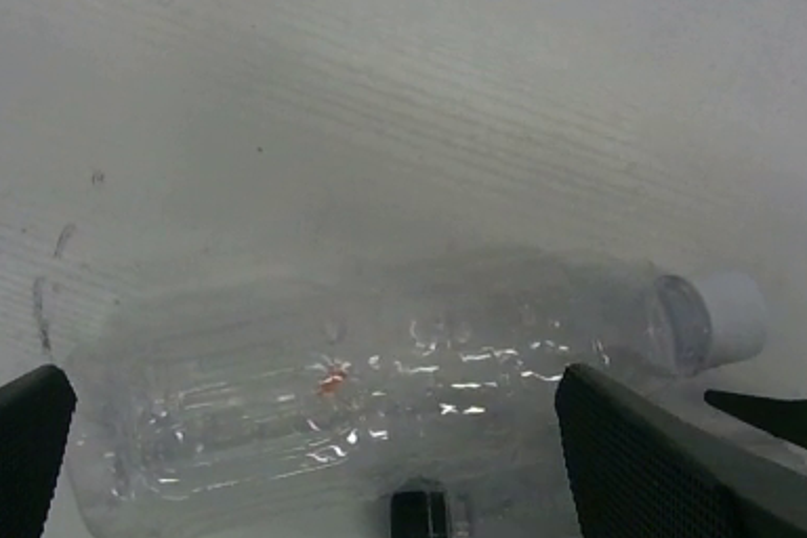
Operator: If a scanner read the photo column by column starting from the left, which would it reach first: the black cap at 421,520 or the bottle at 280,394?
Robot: the bottle
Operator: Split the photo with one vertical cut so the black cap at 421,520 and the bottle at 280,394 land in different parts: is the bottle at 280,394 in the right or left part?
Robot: left
